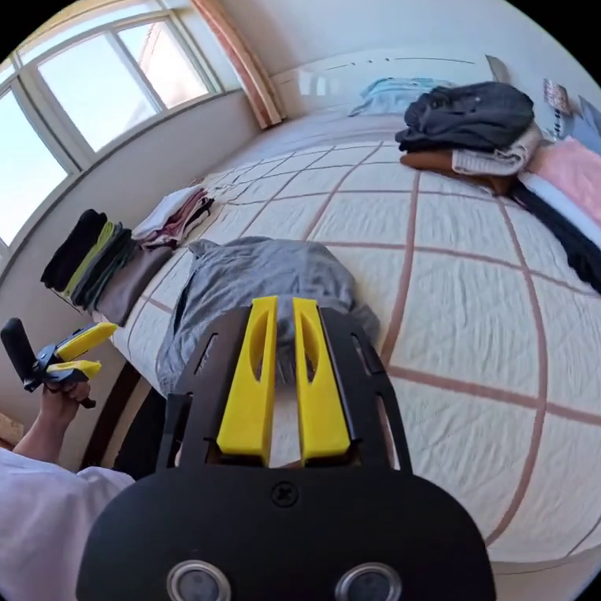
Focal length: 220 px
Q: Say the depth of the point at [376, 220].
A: The camera is separated from the point at [376, 220] by 0.357 metres.
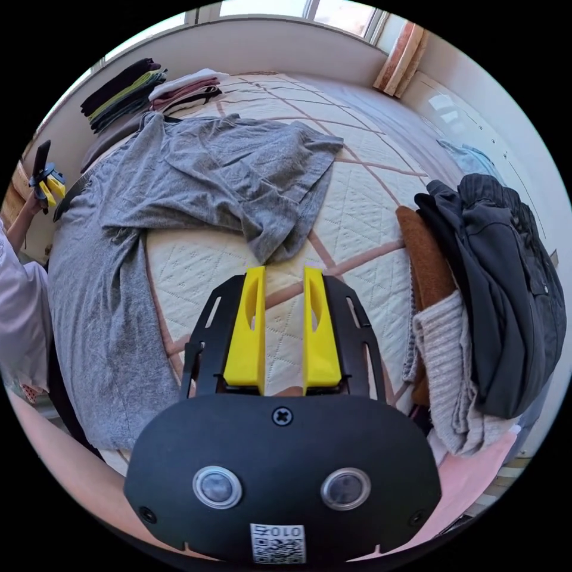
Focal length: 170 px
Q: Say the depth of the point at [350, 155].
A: The camera is separated from the point at [350, 155] by 0.211 metres.
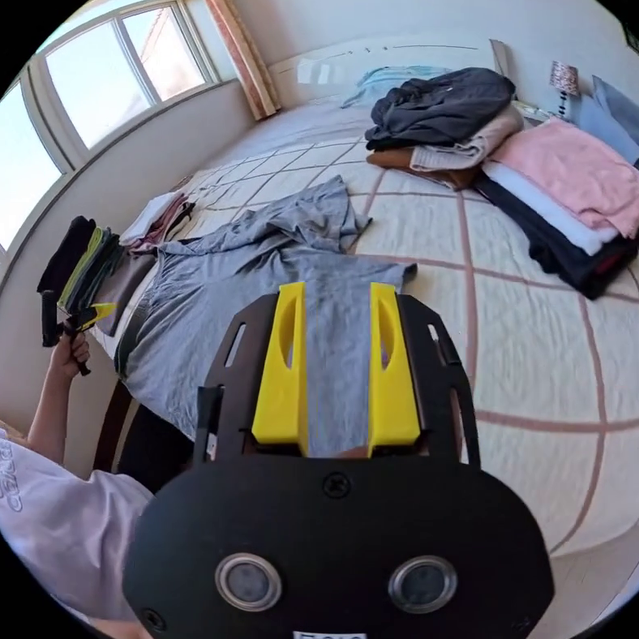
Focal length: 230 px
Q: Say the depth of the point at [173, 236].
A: The camera is separated from the point at [173, 236] by 0.627 metres.
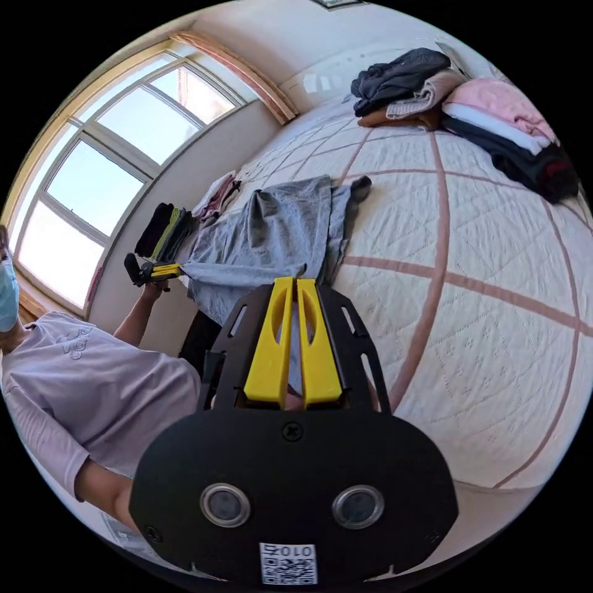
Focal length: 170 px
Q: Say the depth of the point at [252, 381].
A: The camera is separated from the point at [252, 381] by 0.064 metres.
